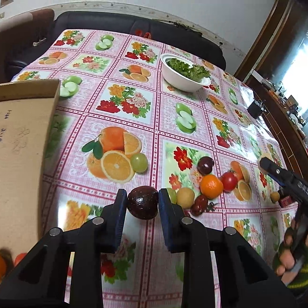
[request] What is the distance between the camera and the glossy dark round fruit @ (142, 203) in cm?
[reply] Maybe 11.3 cm.
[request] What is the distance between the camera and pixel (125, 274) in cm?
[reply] Maybe 11.6 cm.
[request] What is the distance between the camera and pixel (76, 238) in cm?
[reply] Maybe 5.8 cm.
